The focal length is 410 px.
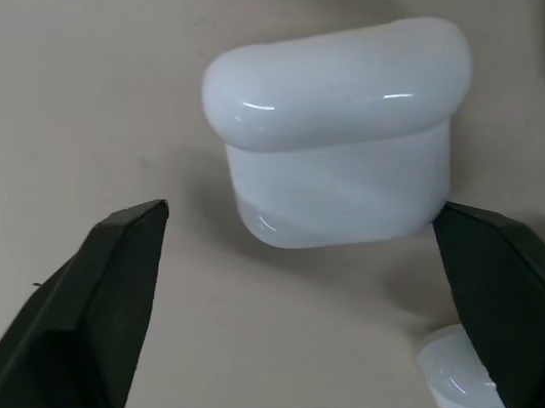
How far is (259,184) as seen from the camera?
0.284ft

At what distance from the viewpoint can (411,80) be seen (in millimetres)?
68

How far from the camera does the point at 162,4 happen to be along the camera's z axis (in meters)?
0.090

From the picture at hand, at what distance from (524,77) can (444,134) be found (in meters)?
0.028

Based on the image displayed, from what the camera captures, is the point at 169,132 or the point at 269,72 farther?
the point at 169,132

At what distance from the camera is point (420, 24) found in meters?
0.071

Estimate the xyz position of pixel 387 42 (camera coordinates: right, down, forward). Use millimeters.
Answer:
(20, -28, 69)

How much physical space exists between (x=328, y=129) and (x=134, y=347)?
5.5 cm

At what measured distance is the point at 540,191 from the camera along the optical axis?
101mm

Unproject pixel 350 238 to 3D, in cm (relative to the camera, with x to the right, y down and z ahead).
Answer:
(1.7, 0.8, 9.1)

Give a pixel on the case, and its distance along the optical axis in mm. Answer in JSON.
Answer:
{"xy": [337, 131], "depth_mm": 74}

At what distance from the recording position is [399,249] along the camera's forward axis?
0.359ft

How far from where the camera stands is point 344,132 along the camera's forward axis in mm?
74

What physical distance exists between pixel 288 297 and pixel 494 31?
0.082 metres

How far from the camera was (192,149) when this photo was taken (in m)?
0.103

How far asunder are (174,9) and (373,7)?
4.4 cm
